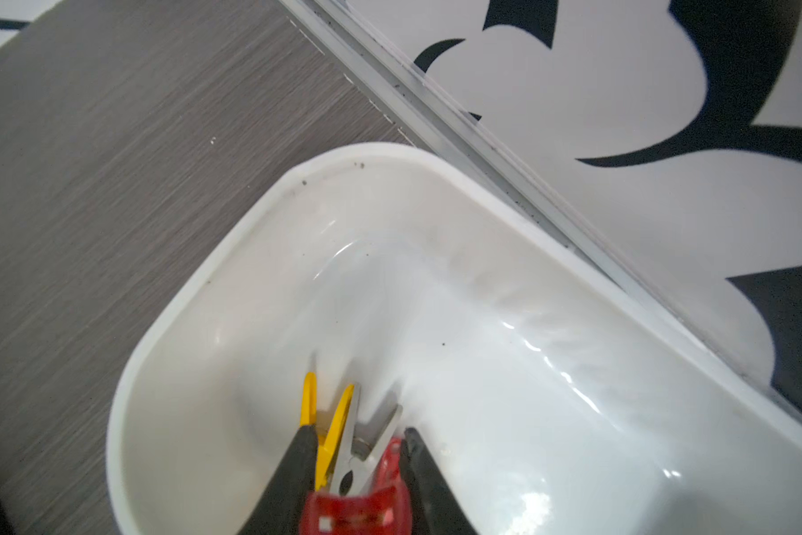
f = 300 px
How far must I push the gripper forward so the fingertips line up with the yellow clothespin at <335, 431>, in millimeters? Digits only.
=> 31
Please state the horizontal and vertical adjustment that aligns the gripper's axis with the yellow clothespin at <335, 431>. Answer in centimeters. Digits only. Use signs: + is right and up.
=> -1.6, -3.8
